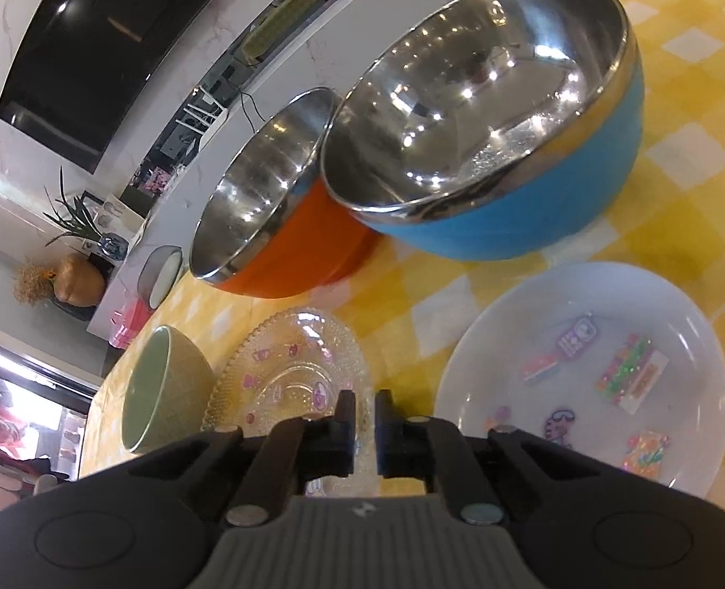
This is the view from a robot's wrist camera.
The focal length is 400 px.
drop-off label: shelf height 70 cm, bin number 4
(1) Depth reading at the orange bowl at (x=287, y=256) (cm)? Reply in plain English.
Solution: That's 18.4cm.
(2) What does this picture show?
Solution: A black gripper is in front of a table set with shiny metal-lined bowls, plates and a green cup, with a room tilted in the background.
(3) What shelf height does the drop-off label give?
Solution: The label gives a shelf height of 70 cm.
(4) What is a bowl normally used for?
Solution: A bowl is normally used for holding or mixing food.
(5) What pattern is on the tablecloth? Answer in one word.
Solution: Checked
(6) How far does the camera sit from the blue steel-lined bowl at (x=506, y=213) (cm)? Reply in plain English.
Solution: 10.1cm from the camera.
